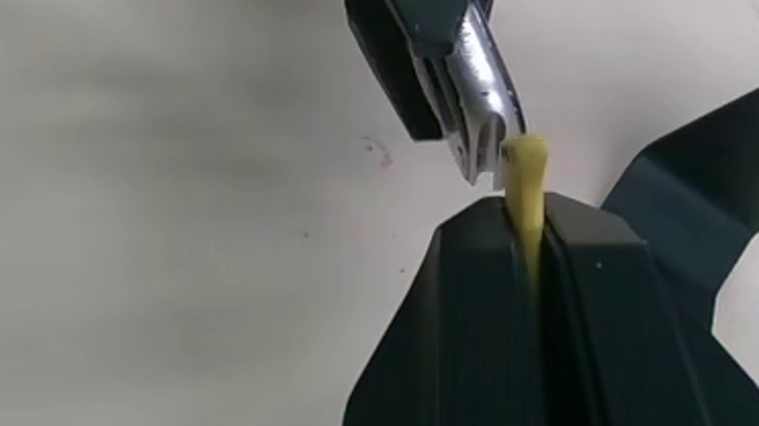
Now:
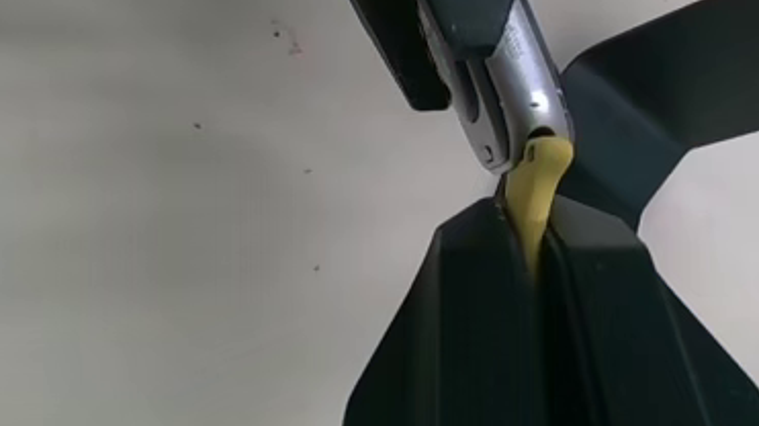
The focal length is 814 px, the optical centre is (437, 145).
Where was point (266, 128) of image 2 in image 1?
[363, 230]
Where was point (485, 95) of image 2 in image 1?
moved
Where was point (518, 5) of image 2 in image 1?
moved
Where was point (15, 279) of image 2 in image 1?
[154, 374]
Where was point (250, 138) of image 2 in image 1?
[349, 240]
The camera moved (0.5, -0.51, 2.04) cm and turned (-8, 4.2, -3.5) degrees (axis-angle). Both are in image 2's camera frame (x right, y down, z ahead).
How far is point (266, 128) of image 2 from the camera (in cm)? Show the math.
Match in image 1: (363, 230)
Lens distortion: small
Without the rotation = (363, 230) rotated by (8, -4.2, 3.5) degrees = (301, 110)
Shift in x = 301 - 266 = 35 px
Pixels from centre = 301 - 437 = -136 px
Depth = (focal length * move right - pixels from centre * move ahead) / shift = (814 * 0.5 - (-136) * 2.04) / 35 = (407 - (-277.44)) / 35 = 684.44 / 35 = 19.6 cm
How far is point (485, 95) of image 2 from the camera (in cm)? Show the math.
Match in image 1: it moved, so can't triangulate
Estimated depth ~ 9.5 cm
